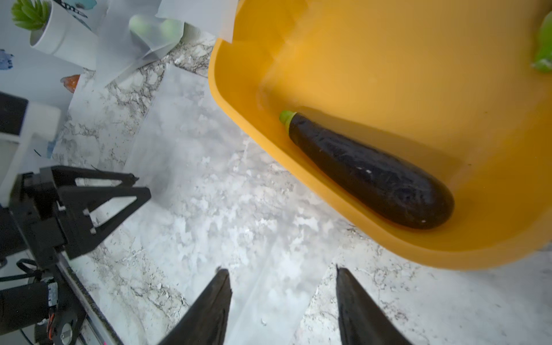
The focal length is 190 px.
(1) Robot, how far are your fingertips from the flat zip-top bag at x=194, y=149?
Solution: 22.7 centimetres
